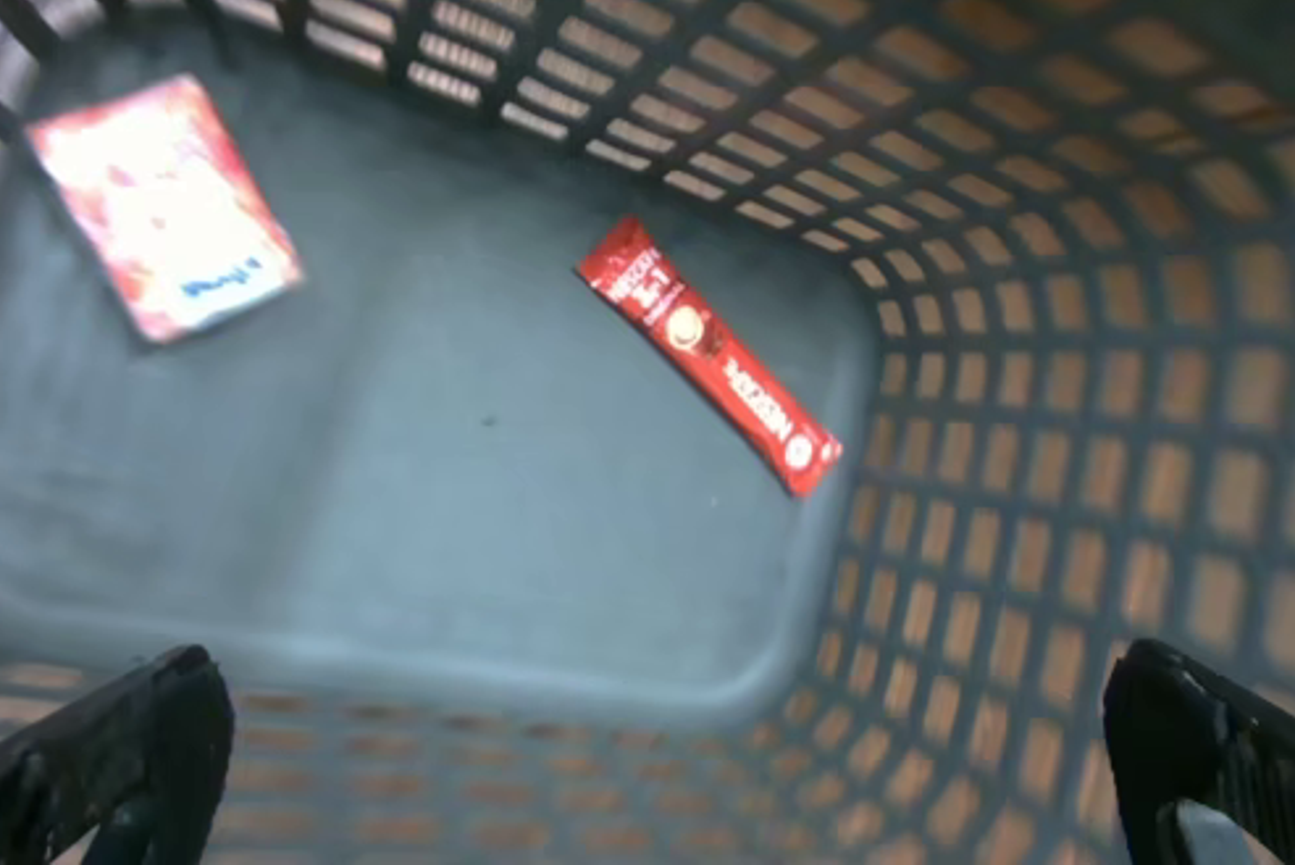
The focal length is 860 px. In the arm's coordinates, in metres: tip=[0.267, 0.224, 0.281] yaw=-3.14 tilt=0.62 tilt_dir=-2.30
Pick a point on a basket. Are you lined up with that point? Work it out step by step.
Basket: pixel (1065, 169)
Spot straight below the gripper: (376, 468)
Offset right in the picture ≈ 0.201 m
Offset up in the picture ≈ 0.109 m
Picture right, in the arm's axes = (cos(yaw), sin(yaw)) = (cos(-3.14), sin(-3.14)) = (-1.000, -0.002)
Picture up, in the arm's axes = (-sin(yaw), cos(yaw)) = (0.002, -1.000)
Move = offset right × picture right + offset up × picture up = 0.201 × (-1.000, -0.002) + 0.109 × (0.002, -1.000) = (-0.201, -0.109) m
New position = tip + move = (0.267, 0.224) + (-0.201, -0.109) = (0.066, 0.115) m
Length of the move = √((-0.201)² + (-0.109)²) = 0.229 m
Lined up (within 0.02 m)? 0.229 ≥ 0.02, so no
